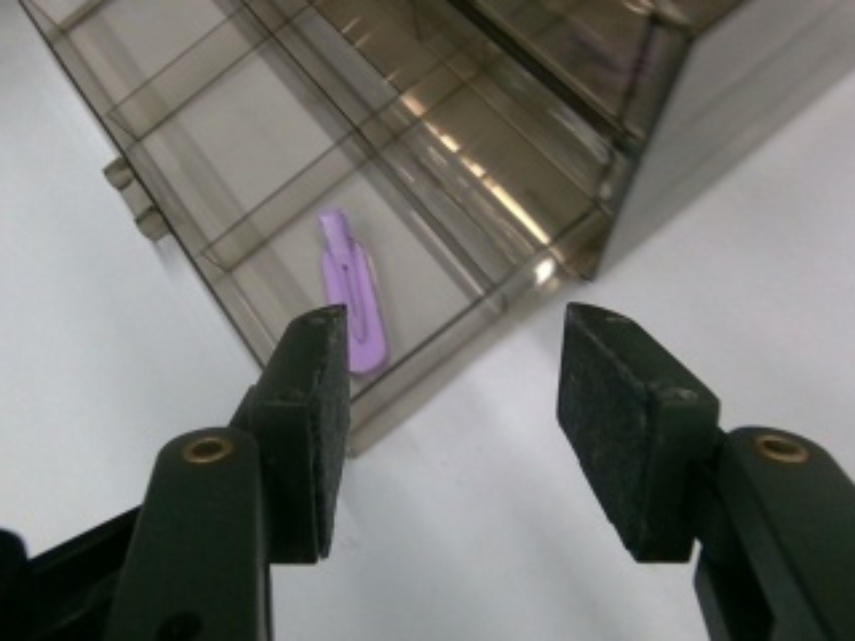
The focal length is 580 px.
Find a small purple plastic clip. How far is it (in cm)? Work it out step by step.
Location: (346, 265)
Edge pixels: (327, 296), (371, 287)
Size in the image = √((371 - 327)² + (296 - 287)²) = 45 px
Physical size ≈ 1.5 cm
Depth = focal length × physical size / size in the image = 580 × 1.5 / 45 = 19.3 cm
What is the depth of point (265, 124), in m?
0.214
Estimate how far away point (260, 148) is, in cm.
21.2
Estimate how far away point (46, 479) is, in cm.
19.0
